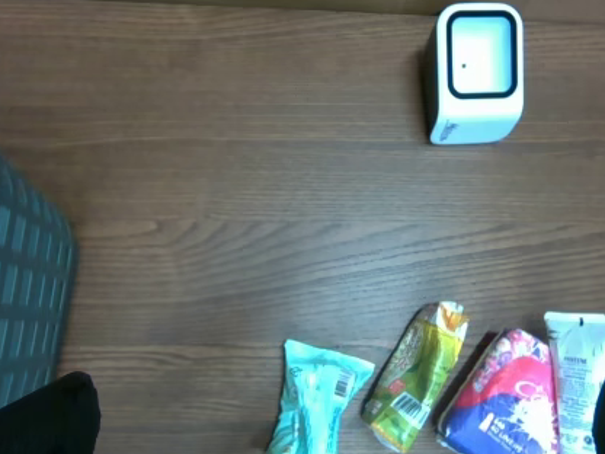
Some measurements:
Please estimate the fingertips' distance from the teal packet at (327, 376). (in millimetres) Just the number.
350
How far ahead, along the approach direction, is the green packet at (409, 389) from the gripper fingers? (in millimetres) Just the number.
241
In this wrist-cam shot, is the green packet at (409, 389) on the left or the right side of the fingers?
right
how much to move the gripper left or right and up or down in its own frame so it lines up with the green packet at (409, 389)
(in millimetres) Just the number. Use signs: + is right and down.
(61, 233)
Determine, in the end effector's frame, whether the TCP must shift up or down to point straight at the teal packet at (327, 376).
down
